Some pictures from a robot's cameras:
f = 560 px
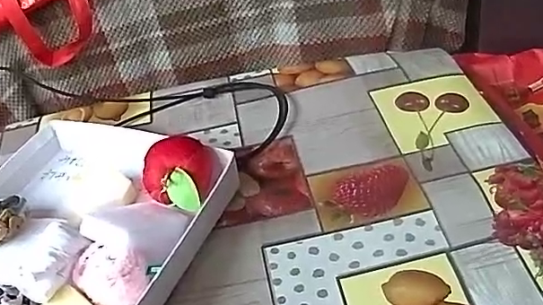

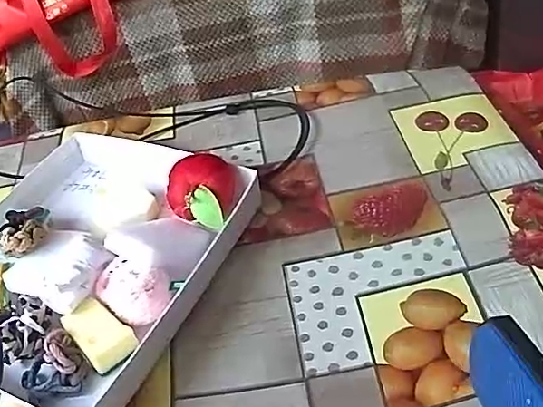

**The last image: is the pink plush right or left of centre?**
Left

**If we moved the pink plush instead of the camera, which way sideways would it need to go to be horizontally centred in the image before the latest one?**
Right

